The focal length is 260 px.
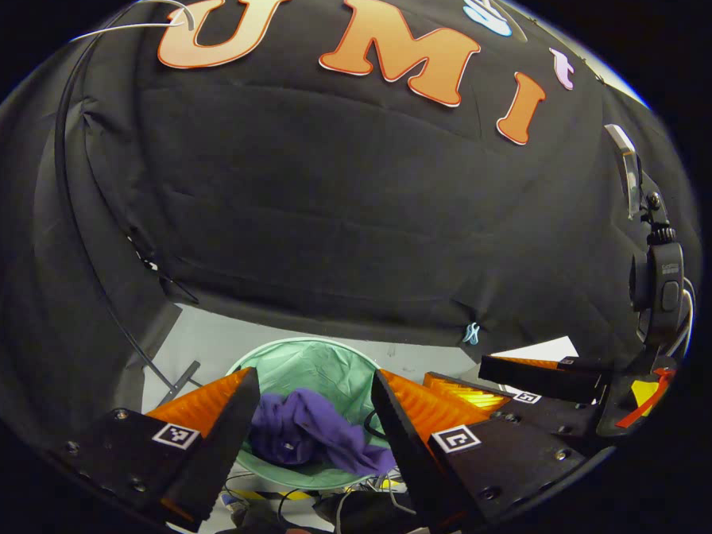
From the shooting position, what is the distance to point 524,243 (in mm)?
725

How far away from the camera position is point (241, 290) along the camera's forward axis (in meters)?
0.882

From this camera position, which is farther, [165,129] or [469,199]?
[469,199]

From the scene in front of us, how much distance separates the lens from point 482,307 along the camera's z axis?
87.6 cm

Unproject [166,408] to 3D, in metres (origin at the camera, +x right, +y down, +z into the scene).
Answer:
(-0.077, 0.070, 0.069)

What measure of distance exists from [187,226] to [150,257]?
232 millimetres

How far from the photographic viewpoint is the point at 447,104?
0.467 metres

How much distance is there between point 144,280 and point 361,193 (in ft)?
2.699

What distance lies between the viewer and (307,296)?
92.5 cm

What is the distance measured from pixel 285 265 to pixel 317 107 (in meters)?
0.546

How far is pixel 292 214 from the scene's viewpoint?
662mm

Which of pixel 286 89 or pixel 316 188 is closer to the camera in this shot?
pixel 286 89

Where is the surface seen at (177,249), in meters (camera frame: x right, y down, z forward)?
(-0.598, -0.069, 0.703)

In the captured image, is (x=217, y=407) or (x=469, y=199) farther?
(x=469, y=199)

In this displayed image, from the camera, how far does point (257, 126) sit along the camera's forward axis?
472 mm

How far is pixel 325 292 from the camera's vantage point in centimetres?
91.0

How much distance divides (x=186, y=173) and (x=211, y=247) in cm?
29.0
